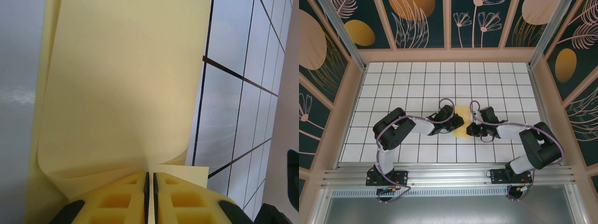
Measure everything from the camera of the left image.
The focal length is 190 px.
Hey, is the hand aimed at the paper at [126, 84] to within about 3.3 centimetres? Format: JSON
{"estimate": false}
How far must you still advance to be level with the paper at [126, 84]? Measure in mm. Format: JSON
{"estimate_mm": 12}
